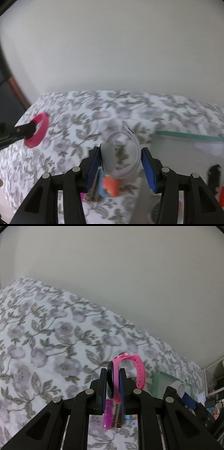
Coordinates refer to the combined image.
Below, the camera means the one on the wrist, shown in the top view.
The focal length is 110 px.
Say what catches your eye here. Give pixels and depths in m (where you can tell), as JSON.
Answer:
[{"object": "patterned bar", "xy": [92, 192], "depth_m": 0.168}, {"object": "white smartwatch", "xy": [117, 155]}]

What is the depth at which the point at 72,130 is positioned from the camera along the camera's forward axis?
1.109ft

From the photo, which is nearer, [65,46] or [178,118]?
[178,118]

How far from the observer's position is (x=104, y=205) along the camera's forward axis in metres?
0.15

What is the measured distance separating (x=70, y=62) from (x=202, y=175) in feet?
2.14

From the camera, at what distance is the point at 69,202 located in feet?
0.13

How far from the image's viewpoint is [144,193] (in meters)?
0.16

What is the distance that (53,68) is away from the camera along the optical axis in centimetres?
54.1

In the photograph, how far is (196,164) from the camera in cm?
15.8

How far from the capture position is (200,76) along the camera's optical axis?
256 mm

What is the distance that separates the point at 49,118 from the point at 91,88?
249 mm

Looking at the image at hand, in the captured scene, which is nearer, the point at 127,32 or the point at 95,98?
the point at 127,32

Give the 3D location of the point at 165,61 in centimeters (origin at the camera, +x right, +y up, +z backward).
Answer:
(17.3, 17.4, -29.5)

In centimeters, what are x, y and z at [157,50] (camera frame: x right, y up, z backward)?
(14.2, 20.7, -28.5)

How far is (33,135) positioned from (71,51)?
432mm

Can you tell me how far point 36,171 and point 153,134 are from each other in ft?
1.23

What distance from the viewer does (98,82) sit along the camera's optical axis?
1.564 feet
